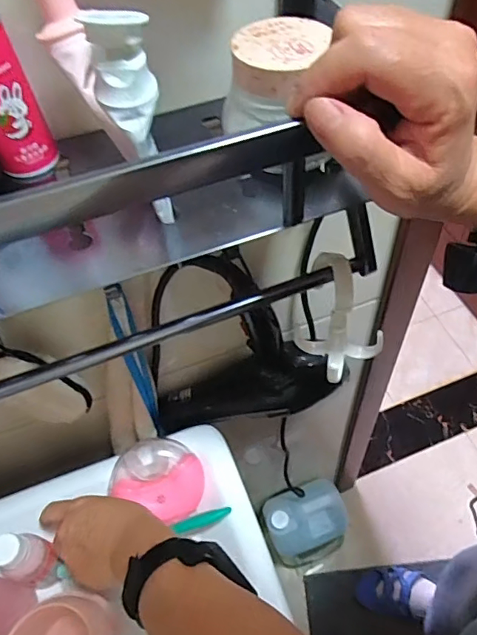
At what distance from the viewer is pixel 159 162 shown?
0.219 metres

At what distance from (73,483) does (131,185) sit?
44.9 centimetres

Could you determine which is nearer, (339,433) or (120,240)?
(120,240)

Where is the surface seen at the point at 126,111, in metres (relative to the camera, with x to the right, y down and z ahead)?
(-0.049, -0.092, 0.233)

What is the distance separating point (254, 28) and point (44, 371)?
24.4 centimetres

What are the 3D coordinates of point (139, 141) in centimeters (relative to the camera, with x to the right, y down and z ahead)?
(-4.5, -8.2, 24.0)

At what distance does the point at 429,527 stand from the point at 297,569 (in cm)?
37.3

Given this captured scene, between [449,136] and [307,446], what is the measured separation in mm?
996

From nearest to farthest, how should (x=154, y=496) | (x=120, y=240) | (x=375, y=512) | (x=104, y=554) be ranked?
1. (x=120, y=240)
2. (x=104, y=554)
3. (x=154, y=496)
4. (x=375, y=512)

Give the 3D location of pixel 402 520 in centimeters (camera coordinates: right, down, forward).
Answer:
(44.7, 55.5, 128.4)

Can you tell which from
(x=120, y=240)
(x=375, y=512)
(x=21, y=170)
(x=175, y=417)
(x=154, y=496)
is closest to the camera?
(x=120, y=240)

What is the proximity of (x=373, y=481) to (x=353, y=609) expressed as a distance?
0.337 metres

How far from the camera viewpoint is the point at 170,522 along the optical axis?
52.7 centimetres

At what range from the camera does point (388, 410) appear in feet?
4.794

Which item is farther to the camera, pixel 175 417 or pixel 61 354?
pixel 175 417

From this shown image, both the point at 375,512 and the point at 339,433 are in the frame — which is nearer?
the point at 339,433

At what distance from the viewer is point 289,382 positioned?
59.2 cm

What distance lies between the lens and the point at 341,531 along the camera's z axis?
1.084 metres

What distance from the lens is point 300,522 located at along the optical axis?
1.037 metres

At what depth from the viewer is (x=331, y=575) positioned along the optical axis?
1.198m

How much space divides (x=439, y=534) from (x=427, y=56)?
52.78 inches

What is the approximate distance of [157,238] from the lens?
286 mm

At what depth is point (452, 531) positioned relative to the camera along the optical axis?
1.255 m
